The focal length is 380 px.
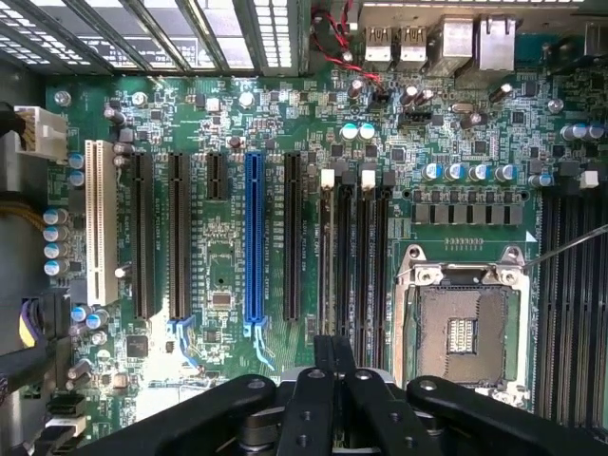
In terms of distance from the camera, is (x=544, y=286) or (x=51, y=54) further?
(x=544, y=286)

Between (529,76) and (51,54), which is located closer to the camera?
(51,54)

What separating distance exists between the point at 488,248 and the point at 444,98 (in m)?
0.087

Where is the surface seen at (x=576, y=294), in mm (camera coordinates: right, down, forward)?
(155, 36, 210)

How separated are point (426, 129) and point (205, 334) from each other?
168 mm

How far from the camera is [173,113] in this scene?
0.204 metres

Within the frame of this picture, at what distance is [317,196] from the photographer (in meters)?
0.207

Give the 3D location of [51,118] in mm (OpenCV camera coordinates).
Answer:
(-129, -59, 190)

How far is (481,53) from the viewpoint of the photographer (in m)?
0.175

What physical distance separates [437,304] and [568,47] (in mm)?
152

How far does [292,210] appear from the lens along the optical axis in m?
0.200

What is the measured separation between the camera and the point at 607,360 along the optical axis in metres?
0.211

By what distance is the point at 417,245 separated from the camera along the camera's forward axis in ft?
0.681

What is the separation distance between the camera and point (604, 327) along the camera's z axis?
210 mm

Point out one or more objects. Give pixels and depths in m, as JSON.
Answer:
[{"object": "motherboard", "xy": [219, 275], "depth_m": 0.209}, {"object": "open socket", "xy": [465, 332], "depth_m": 0.209}, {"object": "white latches", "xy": [328, 177], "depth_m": 0.188}]

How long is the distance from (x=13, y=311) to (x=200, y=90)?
15.1 cm

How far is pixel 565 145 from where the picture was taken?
0.207 m
